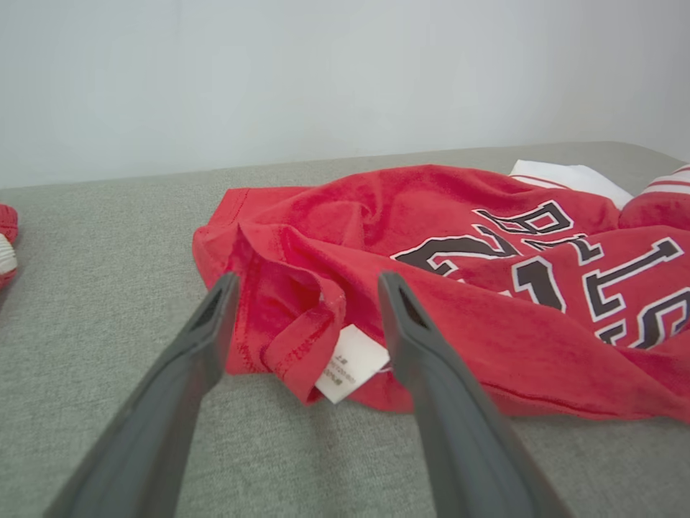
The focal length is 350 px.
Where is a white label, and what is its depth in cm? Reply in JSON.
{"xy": [359, 355], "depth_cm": 14.5}
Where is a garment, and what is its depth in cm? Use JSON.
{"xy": [589, 297], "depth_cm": 18.8}
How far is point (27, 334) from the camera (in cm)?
17.3
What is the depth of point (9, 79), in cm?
38.2
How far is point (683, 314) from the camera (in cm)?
17.3
